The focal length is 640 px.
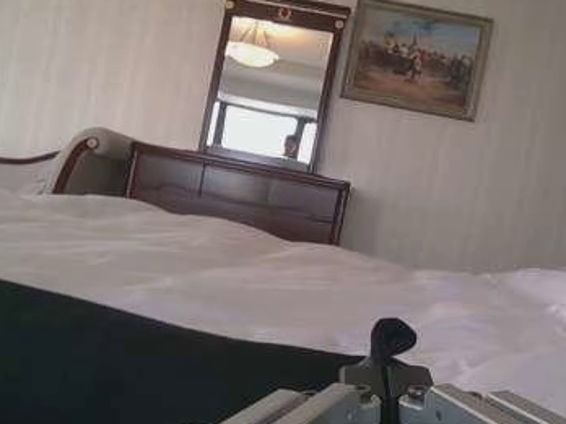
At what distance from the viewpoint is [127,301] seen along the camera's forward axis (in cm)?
56.2

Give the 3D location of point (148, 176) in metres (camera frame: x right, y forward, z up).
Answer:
(-0.690, 3.417, 0.183)

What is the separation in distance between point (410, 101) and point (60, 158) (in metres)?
1.925

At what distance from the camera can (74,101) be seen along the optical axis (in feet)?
13.065

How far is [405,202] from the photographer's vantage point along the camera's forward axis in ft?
12.179

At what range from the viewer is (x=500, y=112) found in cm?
364.1

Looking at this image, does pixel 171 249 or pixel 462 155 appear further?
pixel 462 155

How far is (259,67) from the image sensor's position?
12.484 ft

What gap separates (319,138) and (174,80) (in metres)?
0.937

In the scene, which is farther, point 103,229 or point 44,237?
point 103,229

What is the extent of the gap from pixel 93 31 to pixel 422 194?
7.191ft

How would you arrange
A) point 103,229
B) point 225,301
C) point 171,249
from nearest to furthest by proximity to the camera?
point 225,301 < point 171,249 < point 103,229

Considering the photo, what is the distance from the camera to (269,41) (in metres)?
3.791

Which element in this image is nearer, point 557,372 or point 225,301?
point 557,372

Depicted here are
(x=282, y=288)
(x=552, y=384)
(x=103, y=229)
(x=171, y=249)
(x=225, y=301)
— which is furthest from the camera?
(x=103, y=229)

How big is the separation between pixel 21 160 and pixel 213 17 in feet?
4.669

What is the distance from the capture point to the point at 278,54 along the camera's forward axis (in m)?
3.787

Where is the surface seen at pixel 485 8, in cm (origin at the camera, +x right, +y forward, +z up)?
(118.8, 365.5, 119.3)

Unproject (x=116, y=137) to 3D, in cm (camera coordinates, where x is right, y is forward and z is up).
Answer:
(-82.6, 330.4, 37.2)

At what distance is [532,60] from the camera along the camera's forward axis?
11.863 ft

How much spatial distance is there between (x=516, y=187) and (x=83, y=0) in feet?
9.218

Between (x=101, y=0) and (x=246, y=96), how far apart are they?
1055 mm

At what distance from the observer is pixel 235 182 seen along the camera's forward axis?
3.349 m
